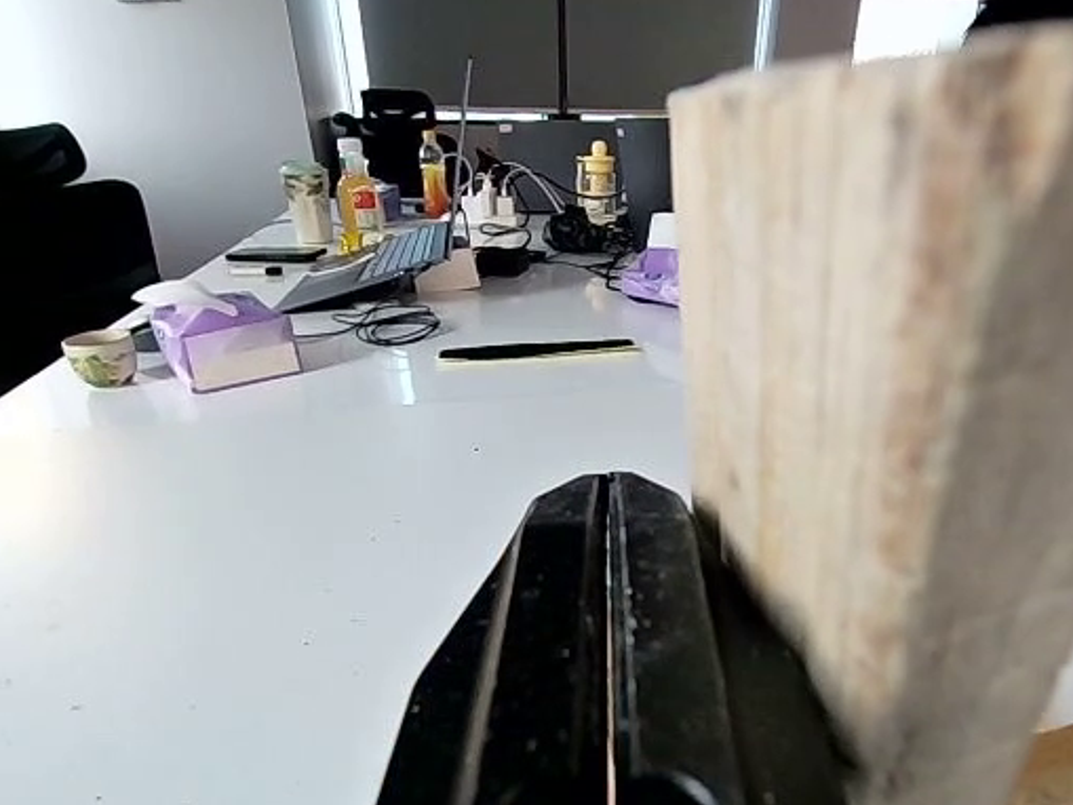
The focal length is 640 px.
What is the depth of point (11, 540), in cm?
38.0
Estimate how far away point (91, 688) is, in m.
0.282
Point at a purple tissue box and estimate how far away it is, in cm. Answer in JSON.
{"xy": [216, 350], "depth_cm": 58.6}
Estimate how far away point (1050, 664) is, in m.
0.062
